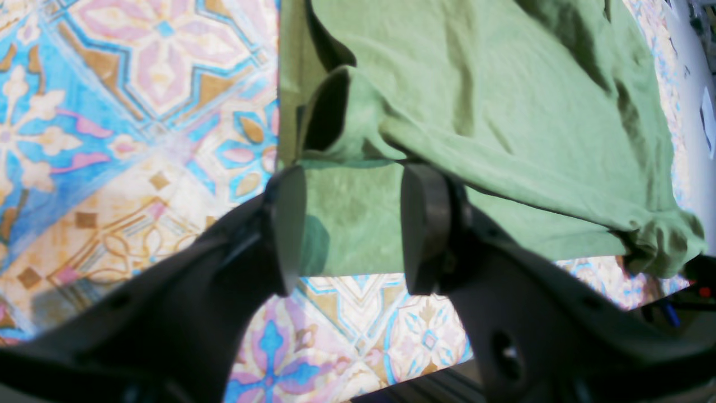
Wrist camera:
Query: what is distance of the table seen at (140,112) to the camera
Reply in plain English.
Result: Depth: 16 centimetres.
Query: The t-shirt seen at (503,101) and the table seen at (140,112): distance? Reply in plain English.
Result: Around 31 centimetres, point to point.
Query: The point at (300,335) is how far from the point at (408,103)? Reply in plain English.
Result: ~19 centimetres
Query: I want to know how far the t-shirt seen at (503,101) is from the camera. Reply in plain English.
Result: It's roughly 31 centimetres from the lens.
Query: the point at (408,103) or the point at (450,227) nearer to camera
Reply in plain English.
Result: It looks like the point at (450,227) is nearer.
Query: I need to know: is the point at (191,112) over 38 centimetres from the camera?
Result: No.
